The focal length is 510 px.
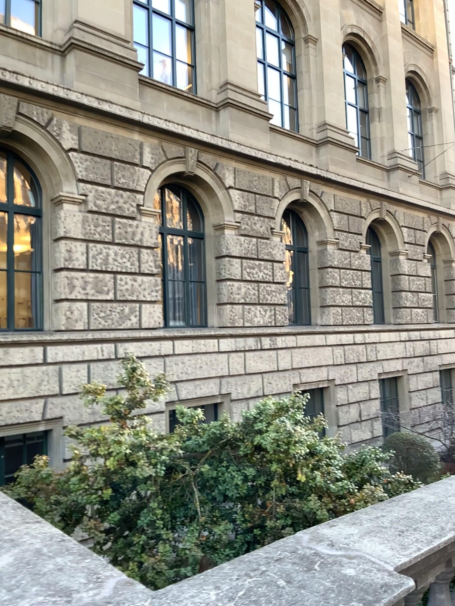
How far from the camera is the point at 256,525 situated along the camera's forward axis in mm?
2822

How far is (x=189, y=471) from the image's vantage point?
9.43 ft

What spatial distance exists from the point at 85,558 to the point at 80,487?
4.77 ft

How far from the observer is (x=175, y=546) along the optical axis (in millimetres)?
2570

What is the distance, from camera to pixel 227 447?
10.2ft

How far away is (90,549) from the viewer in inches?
107

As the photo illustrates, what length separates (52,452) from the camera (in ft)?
11.2

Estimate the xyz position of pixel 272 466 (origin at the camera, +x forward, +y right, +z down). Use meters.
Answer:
(2.78, 0.25, 0.94)

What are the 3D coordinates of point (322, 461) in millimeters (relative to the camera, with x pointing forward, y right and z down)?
(2889, 547, 945)

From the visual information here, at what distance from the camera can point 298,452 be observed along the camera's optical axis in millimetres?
2785

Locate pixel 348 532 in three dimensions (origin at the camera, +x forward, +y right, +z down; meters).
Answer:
(1.55, 0.37, 0.73)

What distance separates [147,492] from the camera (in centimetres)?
268

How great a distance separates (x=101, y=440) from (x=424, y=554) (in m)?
1.65

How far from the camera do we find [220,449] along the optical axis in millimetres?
3076
